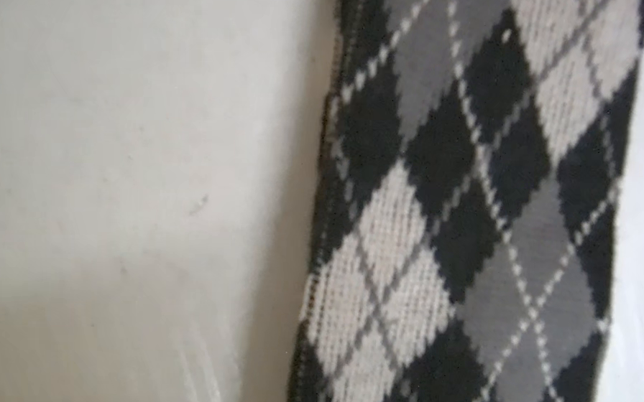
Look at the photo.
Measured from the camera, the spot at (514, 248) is 11 centimetres away.
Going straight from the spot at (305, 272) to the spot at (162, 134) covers 4 centimetres.
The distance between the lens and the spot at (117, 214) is 9 centimetres.
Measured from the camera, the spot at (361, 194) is 10 centimetres away.
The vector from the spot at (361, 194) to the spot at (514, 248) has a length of 4 centimetres.
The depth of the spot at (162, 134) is 9 centimetres.
